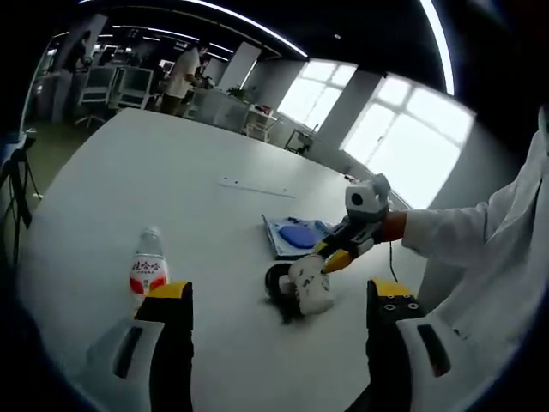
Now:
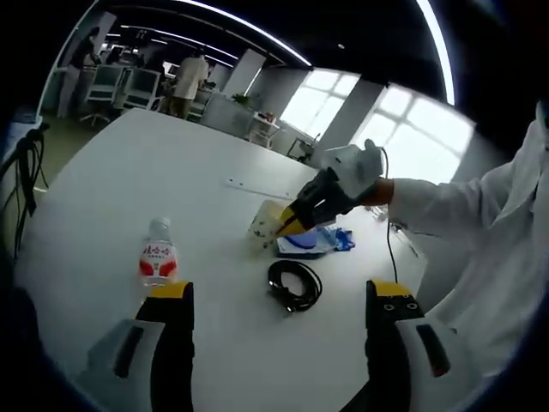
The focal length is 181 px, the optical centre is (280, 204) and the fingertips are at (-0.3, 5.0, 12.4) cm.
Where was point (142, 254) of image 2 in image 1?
[132, 270]
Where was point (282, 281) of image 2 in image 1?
[279, 284]
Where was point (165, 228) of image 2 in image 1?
[155, 239]
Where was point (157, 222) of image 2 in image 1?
[147, 233]
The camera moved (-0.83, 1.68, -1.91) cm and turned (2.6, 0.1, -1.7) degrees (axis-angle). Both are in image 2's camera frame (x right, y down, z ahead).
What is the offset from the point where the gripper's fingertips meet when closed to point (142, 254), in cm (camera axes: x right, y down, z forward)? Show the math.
Same point in image 1: (132, 270)
Lens distortion: too large to triangulate
Depth ≈ 15.6 cm
Right of the camera ≈ -15.6 cm
Down from the camera ≈ 5.7 cm
From the fingertips = (right, down, depth) - fingertips = (-15.6, 5.7, 15.6) - (-0.3, 5.0, 12.4) = (-15.3, 0.7, 3.2) cm
Is that point where the fingertips would close? no
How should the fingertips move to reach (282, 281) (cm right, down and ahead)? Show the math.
Same point in image 1: (279, 284)
Lens distortion: too large to triangulate
Depth ≈ 31.1 cm
Right of the camera ≈ 0.4 cm
Down from the camera ≈ 14.0 cm
From the fingertips = (right, down, depth) - fingertips = (0.4, 14.0, 31.1) - (-0.3, 5.0, 12.4) = (0.7, 9.0, 18.7) cm
Is that point where the fingertips would close? no
